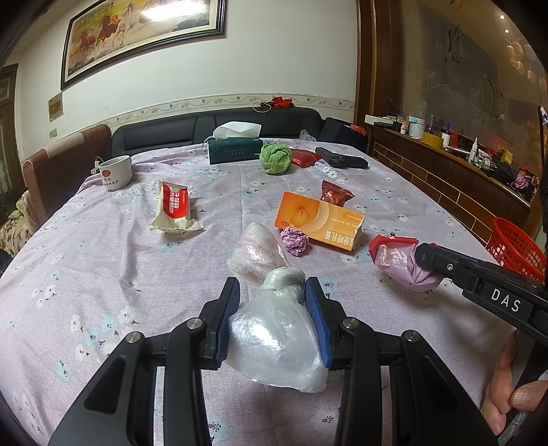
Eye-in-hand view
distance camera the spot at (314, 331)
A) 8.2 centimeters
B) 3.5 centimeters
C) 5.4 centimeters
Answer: A) 8.2 centimeters
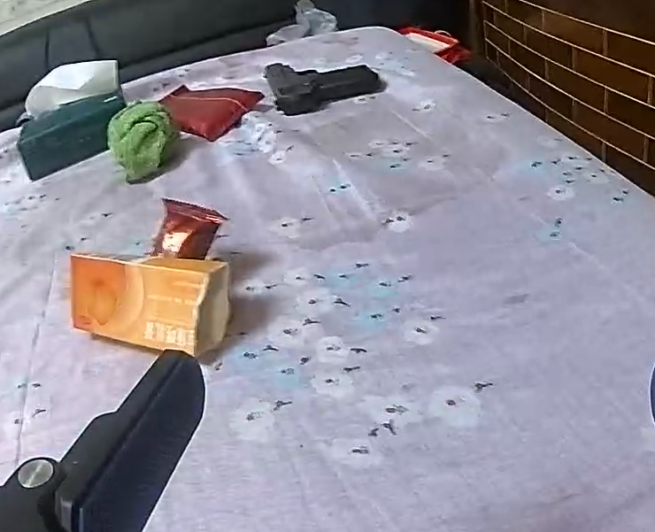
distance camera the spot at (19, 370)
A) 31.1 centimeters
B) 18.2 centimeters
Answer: A) 31.1 centimeters
